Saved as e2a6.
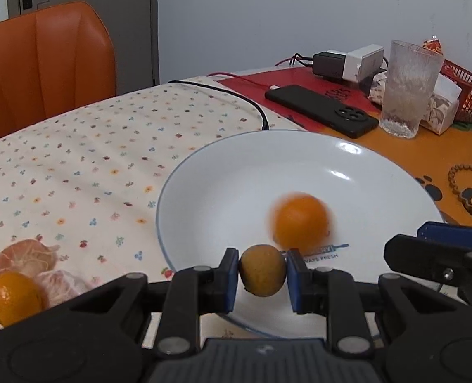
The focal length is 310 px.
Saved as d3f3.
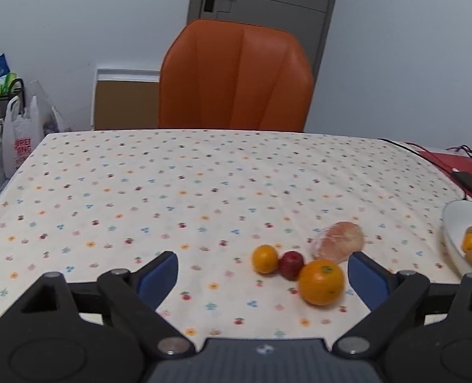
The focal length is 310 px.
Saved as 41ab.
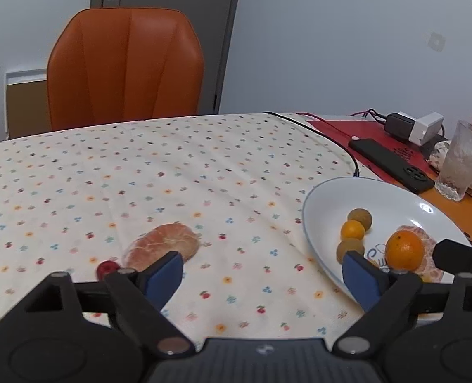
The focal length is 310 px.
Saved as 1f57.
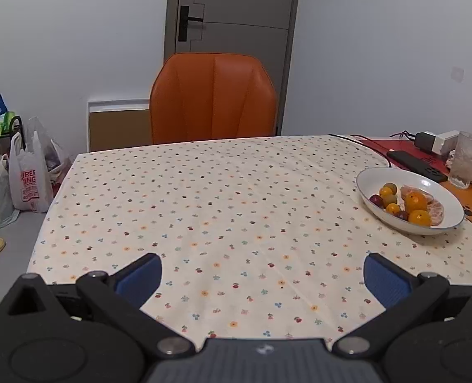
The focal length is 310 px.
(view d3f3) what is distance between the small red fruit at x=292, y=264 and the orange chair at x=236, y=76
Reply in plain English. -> About 81.6 centimetres, straight-line.
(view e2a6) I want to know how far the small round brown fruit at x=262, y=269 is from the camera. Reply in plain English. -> Roughly 13.8 centimetres.
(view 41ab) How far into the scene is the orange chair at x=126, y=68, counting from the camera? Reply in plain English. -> It's roughly 84.7 centimetres from the lens.
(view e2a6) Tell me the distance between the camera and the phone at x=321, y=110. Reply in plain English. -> Roughly 40.0 centimetres from the viewpoint.
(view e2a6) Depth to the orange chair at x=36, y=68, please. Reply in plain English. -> Somewhere near 69.7 centimetres.
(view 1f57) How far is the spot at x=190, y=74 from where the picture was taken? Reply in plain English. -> Maybe 109.3 centimetres.
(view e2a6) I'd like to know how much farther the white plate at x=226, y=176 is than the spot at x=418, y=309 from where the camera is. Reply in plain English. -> Close to 17.6 centimetres.
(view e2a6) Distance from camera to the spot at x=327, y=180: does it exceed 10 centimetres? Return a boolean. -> true
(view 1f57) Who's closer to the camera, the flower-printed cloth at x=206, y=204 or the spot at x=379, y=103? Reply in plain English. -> That would be the flower-printed cloth at x=206, y=204.
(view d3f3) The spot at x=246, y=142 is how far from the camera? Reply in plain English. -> 47.8 centimetres.
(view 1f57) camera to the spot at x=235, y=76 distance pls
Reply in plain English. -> It's about 112.3 centimetres away.
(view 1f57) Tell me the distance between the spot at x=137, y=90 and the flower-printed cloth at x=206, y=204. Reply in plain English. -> About 162.7 centimetres, straight-line.
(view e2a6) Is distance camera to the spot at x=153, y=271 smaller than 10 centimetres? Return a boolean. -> false
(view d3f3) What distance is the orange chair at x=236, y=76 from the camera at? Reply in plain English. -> Roughly 94.2 centimetres from the viewpoint.
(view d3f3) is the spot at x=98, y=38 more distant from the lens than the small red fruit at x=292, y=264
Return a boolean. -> true
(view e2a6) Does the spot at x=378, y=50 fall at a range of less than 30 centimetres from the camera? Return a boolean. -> false
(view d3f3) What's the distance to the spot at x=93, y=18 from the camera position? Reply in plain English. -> That's 138.5 centimetres.
